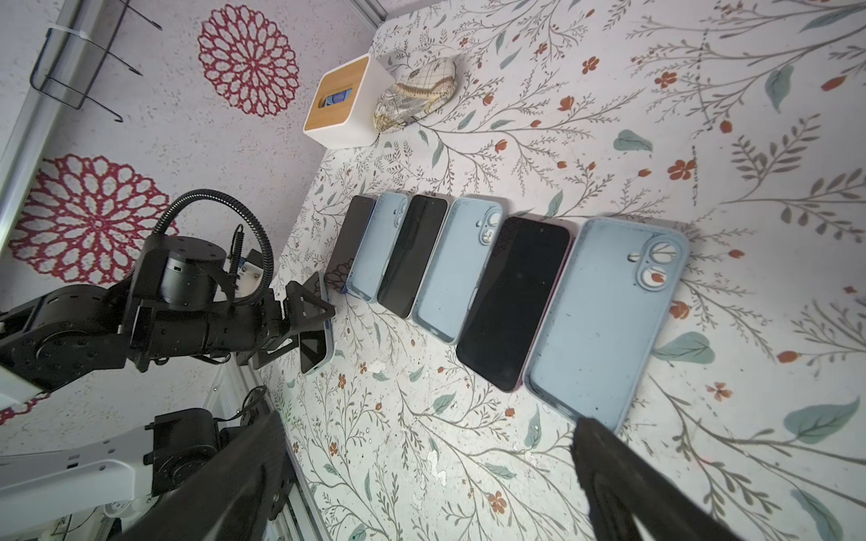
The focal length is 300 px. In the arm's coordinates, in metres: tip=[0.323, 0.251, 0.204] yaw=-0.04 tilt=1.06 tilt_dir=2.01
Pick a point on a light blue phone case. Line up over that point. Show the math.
Light blue phone case: at (605, 316)
Going straight down, the gripper lands at: (586, 418)
Offset right in the picture ≈ 0.028 m
Offset up in the picture ≈ 0.068 m
Picture right, in the arm's axes = (cos(yaw), sin(yaw)) = (cos(-0.04), sin(-0.04)) = (0.999, -0.040)
Picture up, in the arm's axes = (-sin(yaw), cos(yaw)) = (0.040, 0.999)
Move = offset right * picture right + offset up * picture up = 0.028 * (0.999, -0.040) + 0.068 * (0.040, 0.999) = (0.031, 0.067) m
New position = tip + move = (0.323, 0.251) + (0.031, 0.067) = (0.354, 0.318) m
Length of the move = sqrt(0.031^2 + 0.067^2) = 0.074 m
Lined up before the move (within 0.02 m)? 0.074 >= 0.02, so no
